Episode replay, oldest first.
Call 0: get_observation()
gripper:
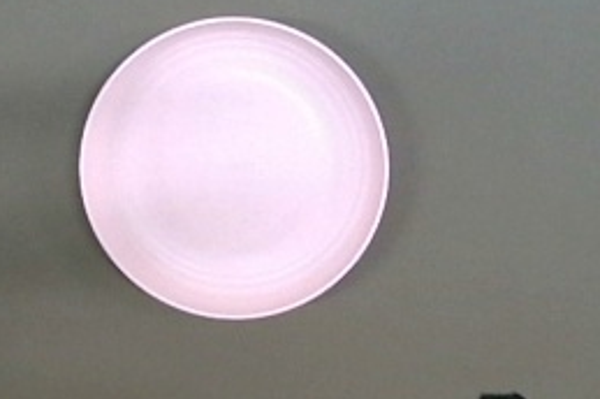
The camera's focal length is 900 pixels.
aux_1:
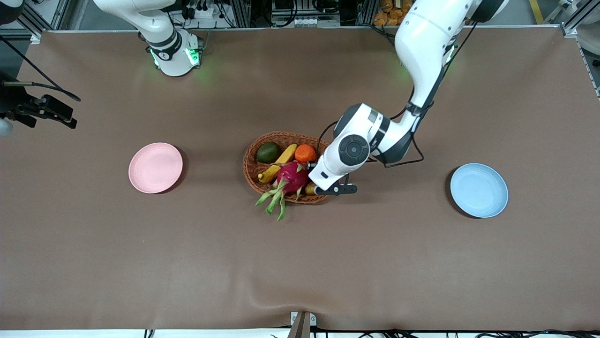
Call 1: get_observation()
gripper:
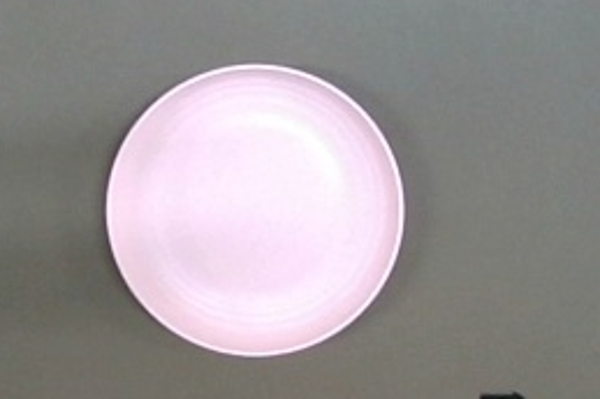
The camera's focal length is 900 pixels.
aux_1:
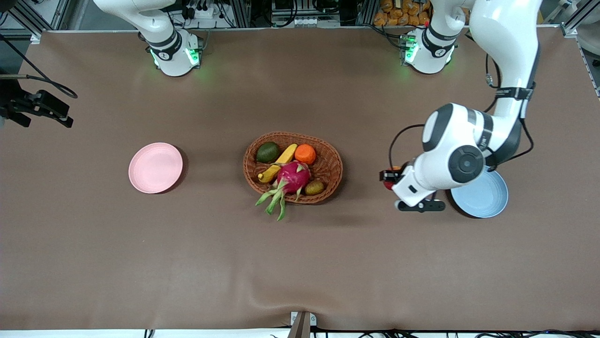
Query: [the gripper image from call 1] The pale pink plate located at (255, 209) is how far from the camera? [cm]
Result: Looks like 61 cm.
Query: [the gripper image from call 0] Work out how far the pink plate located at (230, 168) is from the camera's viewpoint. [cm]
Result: Estimated at 58 cm.
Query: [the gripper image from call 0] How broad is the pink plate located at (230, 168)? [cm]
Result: Best guess: 20 cm.
